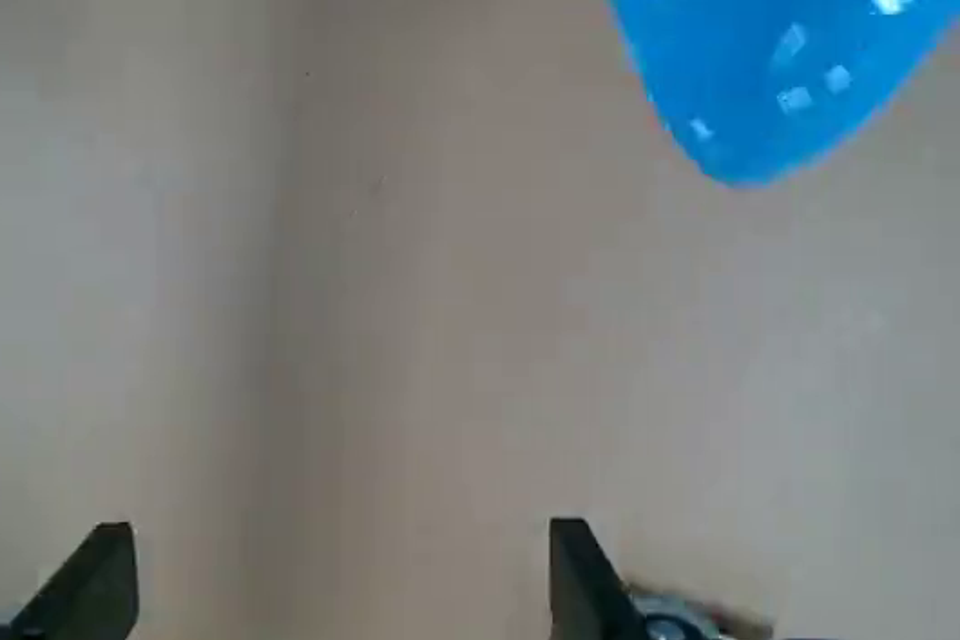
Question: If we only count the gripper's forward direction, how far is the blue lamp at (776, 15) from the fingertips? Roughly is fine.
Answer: 5 cm

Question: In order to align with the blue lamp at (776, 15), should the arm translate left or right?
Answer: Right

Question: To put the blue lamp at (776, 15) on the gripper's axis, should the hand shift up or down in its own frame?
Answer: Up

